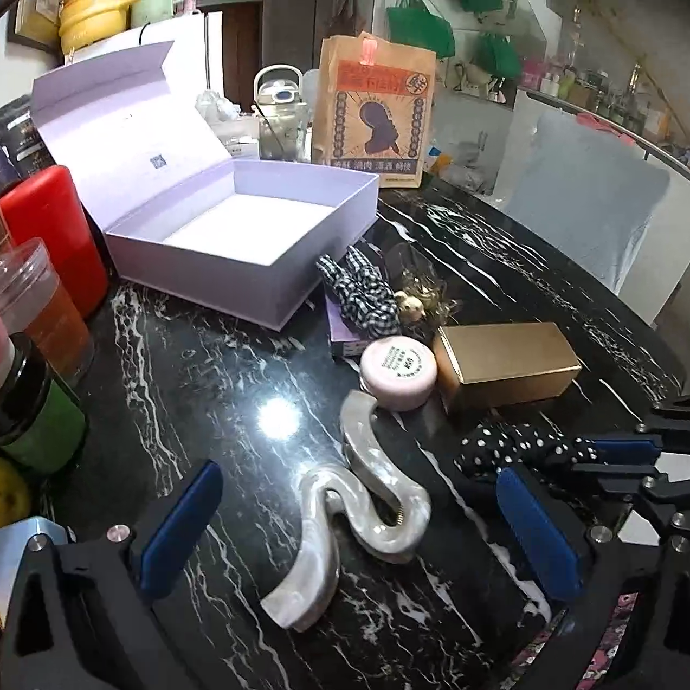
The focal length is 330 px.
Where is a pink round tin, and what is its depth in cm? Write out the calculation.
Location: (399, 370)
Opposite edges: (360, 373), (437, 373)
Apparent size = 437 - 360 = 77 px
Actual size ~ 4.8 cm
Distance from the camera = focal length * actual size / apparent size = 330 * 4.8 / 77 = 20.6 cm
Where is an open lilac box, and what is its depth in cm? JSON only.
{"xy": [250, 237], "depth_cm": 33.4}
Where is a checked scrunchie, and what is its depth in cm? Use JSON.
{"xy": [361, 294], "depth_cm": 22.0}
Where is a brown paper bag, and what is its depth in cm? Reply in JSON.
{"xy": [374, 129], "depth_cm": 37.4}
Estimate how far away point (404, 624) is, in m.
0.129
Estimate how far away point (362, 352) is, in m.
0.233
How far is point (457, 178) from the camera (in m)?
1.766
